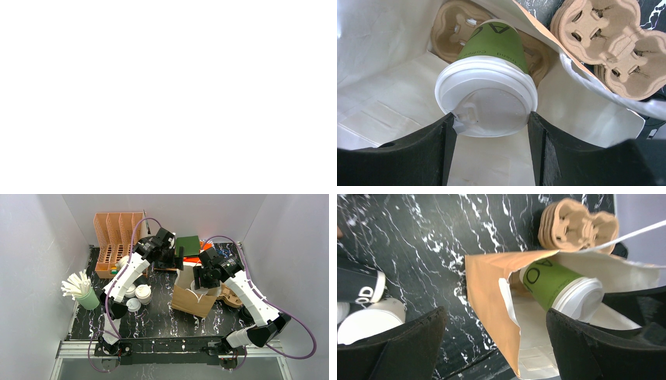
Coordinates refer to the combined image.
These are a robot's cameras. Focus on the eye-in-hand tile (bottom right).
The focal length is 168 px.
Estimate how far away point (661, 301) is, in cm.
17.8
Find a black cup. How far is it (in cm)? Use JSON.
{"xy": [356, 285], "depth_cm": 27.2}
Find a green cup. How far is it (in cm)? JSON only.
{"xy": [550, 283], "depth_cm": 24.2}
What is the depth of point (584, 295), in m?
0.216
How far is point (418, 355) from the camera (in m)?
0.095
